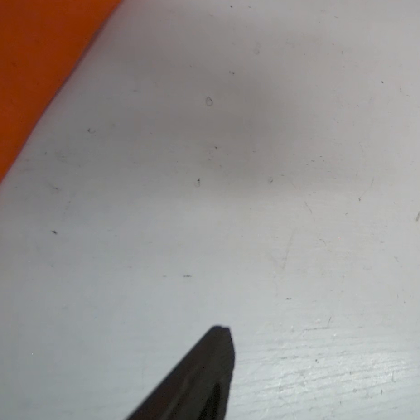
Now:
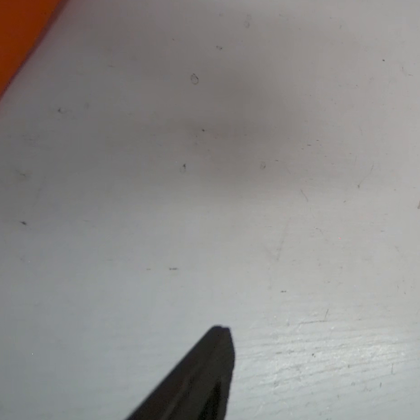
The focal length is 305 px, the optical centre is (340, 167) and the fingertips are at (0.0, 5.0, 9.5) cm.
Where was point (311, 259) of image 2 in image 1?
[314, 269]
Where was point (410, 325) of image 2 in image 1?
[410, 334]
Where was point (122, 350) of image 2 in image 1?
[138, 352]
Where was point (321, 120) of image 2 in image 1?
[324, 137]
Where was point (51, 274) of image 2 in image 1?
[77, 280]
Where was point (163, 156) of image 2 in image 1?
[179, 171]
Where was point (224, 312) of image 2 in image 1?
[233, 318]
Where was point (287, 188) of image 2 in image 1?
[292, 201]
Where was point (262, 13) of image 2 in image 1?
[271, 41]
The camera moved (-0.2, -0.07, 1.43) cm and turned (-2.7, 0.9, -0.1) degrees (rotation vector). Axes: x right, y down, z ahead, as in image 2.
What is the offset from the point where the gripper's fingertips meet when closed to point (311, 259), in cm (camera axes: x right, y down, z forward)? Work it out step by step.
In image 1: (314, 269)
Lens distortion: small
Corrected for the turn = (314, 269) rotated by (2.7, -0.9, 0.1) degrees = (309, 253)
Parallax in y = 253 − 259 = -6 px, too small to triangulate
Depth by eye ≈ 19.5 cm
Right of the camera ≈ -1.9 cm
Down from the camera ≈ 5.5 cm
Offset = (right, down, depth) − fingertips = (-1.9, 5.5, 19.5) − (0.0, 5.0, 9.5) = (-1.9, 0.5, 10.0) cm
Would the fingertips close on that exact spot? no
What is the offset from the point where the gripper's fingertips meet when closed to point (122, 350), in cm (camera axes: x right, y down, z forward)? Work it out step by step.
In image 1: (138, 352)
Lens distortion: small
Corrected for the turn = (138, 352) rotated by (2.7, -0.9, 0.1) degrees = (136, 334)
Parallax in y = 334 − 350 = -16 px
Pixels from centre = 334 − 167 = 167 px
Depth = (focal length × move down − pixels from centre × move ahead) ÷ parallax = (305 × (-0.07) − 167 × 1.43) ÷ (-16) = (-21.35 − 238.81) ÷ (-16) = -260.16 ÷ (-16) = 16.3 cm
Right of the camera ≈ -11.7 cm
Down from the camera ≈ 9.2 cm
Offset = (right, down, depth) − fingertips = (-11.7, 9.2, 16.3) − (0.0, 5.0, 9.5) = (-11.7, 4.2, 6.8) cm
Would the fingertips close on that exact spot? no
